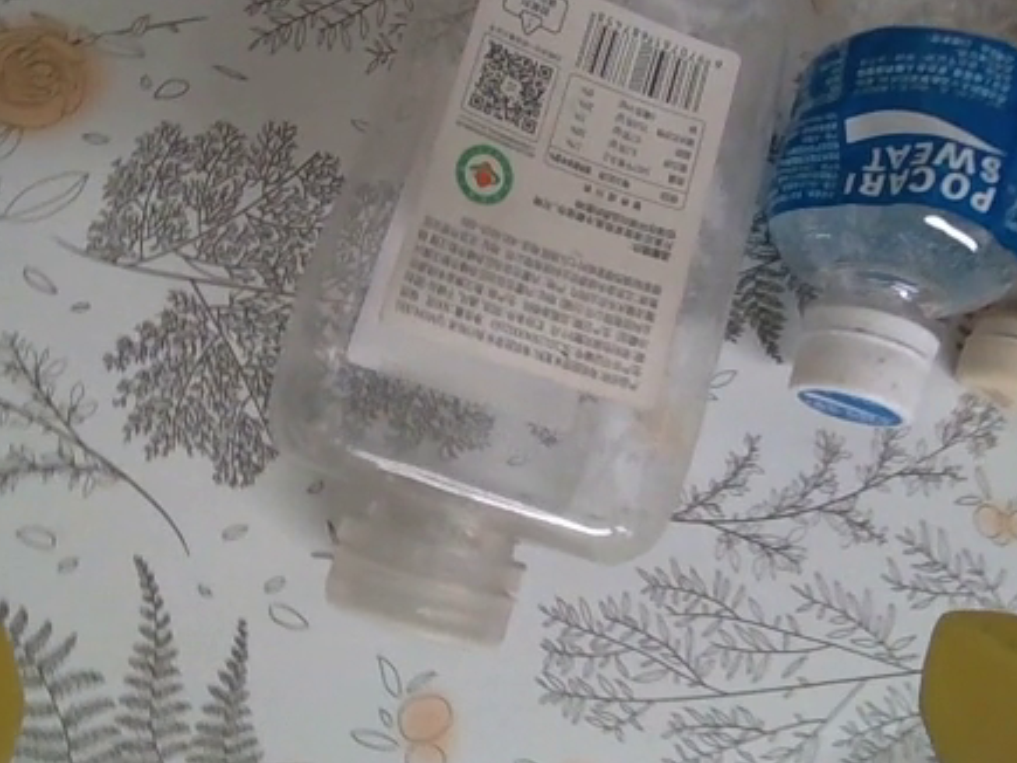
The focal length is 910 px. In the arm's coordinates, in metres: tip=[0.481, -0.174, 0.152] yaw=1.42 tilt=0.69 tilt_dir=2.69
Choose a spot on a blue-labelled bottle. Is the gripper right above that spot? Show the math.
Blue-labelled bottle: pixel (924, 153)
Where the gripper would land: (350, 584)
Gap right in the image ~ 0.124 m
Gap up in the image ~ 0.093 m
Image right, in the arm's axes = (cos(yaw), sin(yaw)) = (cos(1.42), sin(1.42)) = (0.150, 0.989)
Image up, in the arm's axes = (-sin(yaw), cos(yaw)) = (-0.989, 0.150)
Move = gap right * image right + gap up * image up = 0.124 * (0.150, 0.989) + 0.093 * (-0.989, 0.150) = (-0.073, 0.137) m
New position = tip + move = (0.481, -0.174) + (-0.073, 0.137) = (0.408, -0.037) m
Distance to move = sqrt((-0.073)**2 + 0.137**2) = 0.155 m
Lined up (within 0.02 m)? 0.155 >= 0.02, so no
